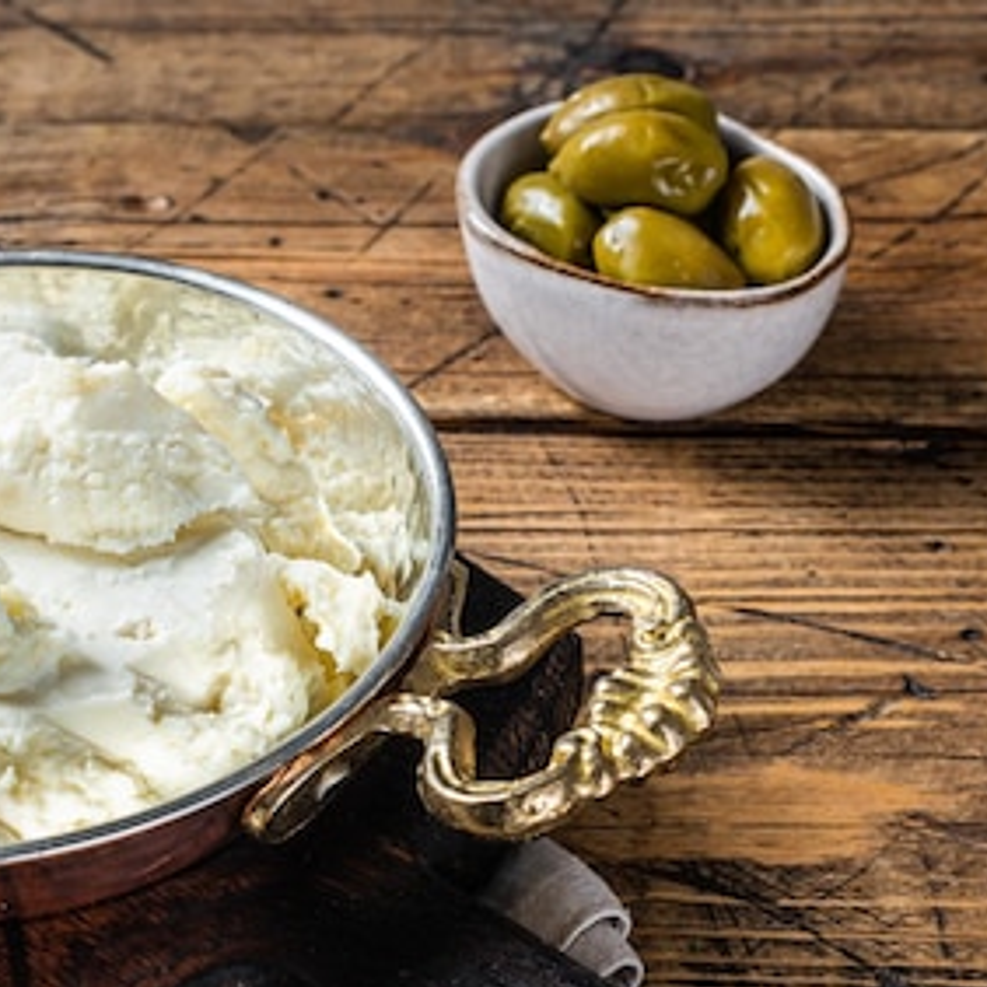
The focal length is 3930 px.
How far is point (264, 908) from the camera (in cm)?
69.8
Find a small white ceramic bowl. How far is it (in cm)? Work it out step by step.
Position in the image: (631, 316)
Endpoints: (463, 243), (810, 344)
Span in the image = √((810 − 463)² + (344 − 243)²) = 361 px
Real span ≈ 8.0 cm
Depth = focal length × real span ÷ span in the image = 3930 × 8.0 ÷ 361 = 87.1 cm
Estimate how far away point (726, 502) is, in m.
0.870
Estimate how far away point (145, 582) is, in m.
0.721
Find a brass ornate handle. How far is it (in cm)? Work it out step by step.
Position in the image: (575, 761)
Endpoints: (246, 817), (708, 645)
Span in the image = √((708 − 246)² + (817 − 645)²) = 493 px
Real span ≈ 8.5 cm
Depth = focal length × real span ÷ span in the image = 3930 × 8.5 ÷ 493 = 67.8 cm
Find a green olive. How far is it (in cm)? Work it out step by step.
Position in the image: (642, 162)
Endpoints: (551, 159), (729, 166)
Span in the image = √((729 − 551)² + (166 − 159)²) = 178 px
Real span ≈ 4.0 cm
Depth = focal length × real span ÷ span in the image = 3930 × 4.0 ÷ 178 = 88.3 cm
